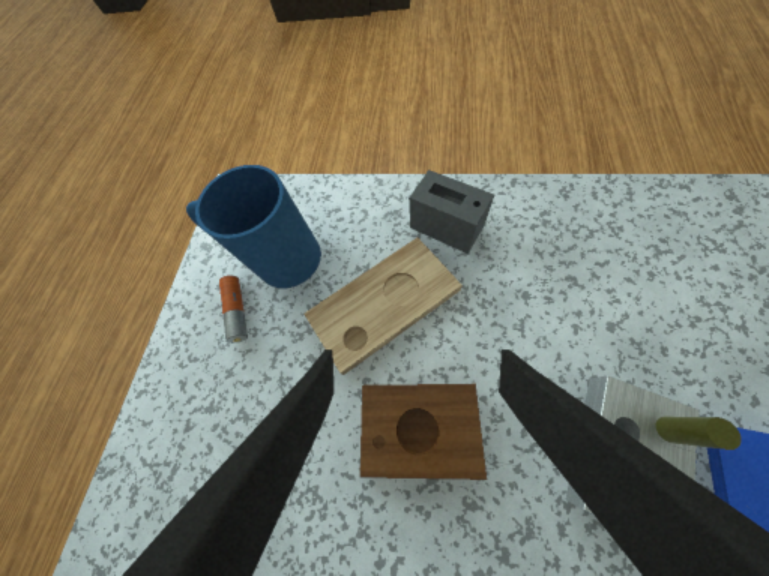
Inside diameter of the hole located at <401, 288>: 1.3 in
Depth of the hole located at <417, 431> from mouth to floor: 0.6 in
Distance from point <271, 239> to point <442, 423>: 7.5 in
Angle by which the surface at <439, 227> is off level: 90°
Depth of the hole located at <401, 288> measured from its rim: 0.2 in
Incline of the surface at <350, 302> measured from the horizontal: 0°
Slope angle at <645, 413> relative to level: 0°
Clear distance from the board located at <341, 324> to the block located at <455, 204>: 0.5 in
